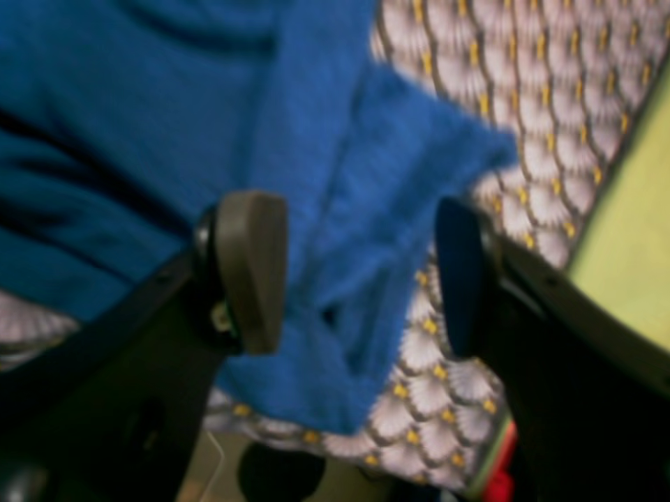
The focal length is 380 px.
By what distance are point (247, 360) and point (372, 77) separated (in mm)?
141

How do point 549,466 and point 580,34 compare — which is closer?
point 549,466

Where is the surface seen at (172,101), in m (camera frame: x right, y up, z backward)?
(-0.063, 0.058, -0.153)

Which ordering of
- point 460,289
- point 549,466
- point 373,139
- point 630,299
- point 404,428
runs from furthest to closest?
1. point 630,299
2. point 404,428
3. point 373,139
4. point 460,289
5. point 549,466

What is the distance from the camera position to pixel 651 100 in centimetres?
24.3

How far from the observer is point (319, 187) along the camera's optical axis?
17.0 centimetres

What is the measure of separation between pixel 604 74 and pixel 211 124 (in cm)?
24.3

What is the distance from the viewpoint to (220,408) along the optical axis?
0.17m

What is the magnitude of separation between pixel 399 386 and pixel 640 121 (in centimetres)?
23.7

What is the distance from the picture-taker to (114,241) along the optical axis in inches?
5.74

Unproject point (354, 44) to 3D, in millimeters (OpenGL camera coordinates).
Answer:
(10, 97, -178)

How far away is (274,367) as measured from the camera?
6.27 inches

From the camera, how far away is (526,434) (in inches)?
3.00

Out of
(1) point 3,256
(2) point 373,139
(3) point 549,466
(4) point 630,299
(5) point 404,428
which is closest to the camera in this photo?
(3) point 549,466

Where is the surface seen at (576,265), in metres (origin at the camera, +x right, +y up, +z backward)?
(0.153, -0.009, -0.231)

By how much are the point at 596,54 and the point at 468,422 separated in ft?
0.80

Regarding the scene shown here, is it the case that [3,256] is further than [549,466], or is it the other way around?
[3,256]

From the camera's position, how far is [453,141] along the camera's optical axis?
190 mm

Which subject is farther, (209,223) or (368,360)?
(368,360)

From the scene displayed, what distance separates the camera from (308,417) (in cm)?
17.0

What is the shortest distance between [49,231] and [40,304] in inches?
1.16

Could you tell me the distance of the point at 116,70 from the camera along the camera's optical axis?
0.15m

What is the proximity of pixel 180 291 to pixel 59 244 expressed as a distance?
96 mm
